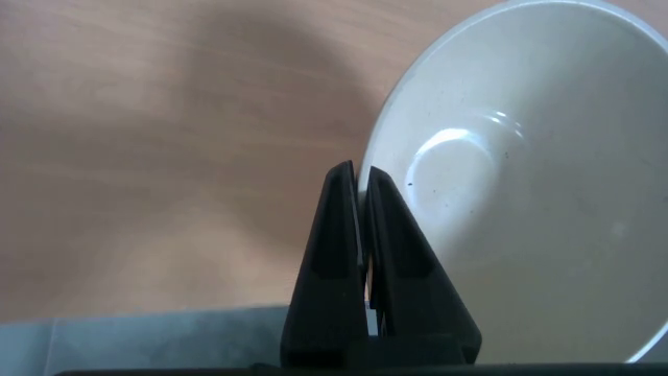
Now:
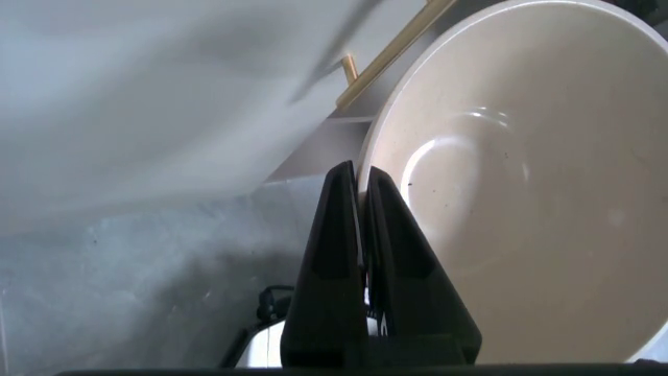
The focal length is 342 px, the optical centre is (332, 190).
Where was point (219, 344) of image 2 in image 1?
out of view
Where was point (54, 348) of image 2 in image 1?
out of view
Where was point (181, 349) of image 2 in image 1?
out of view
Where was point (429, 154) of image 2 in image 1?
moved
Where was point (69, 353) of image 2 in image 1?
out of view
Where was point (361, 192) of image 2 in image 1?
on the gripper
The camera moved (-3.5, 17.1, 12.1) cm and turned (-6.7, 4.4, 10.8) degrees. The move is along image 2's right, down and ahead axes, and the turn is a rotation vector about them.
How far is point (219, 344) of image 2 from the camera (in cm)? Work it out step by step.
In image 1: out of view, so can't triangulate
Depth ≈ 69.0 cm
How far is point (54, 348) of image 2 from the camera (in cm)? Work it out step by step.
In image 1: out of view, so can't triangulate
Depth ≈ 57.2 cm
